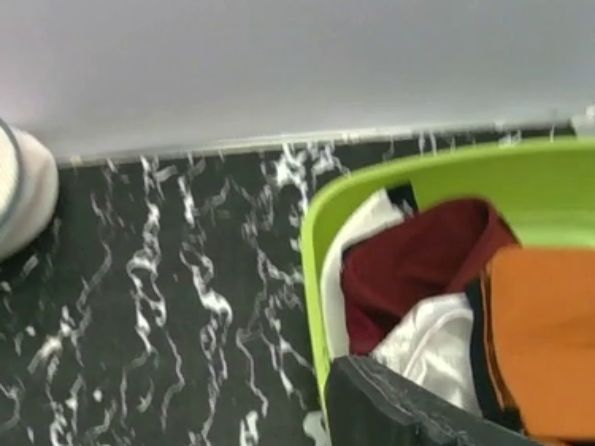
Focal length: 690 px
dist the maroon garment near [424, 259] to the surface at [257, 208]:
20.1 cm
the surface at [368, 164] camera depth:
65.5 cm
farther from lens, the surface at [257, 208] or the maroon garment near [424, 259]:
The surface at [257, 208]
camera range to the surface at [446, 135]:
67.7 cm
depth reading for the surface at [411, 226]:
47.1 cm
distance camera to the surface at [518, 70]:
66.5 cm
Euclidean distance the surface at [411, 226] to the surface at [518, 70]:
26.2 cm
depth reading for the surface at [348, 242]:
46.4 cm
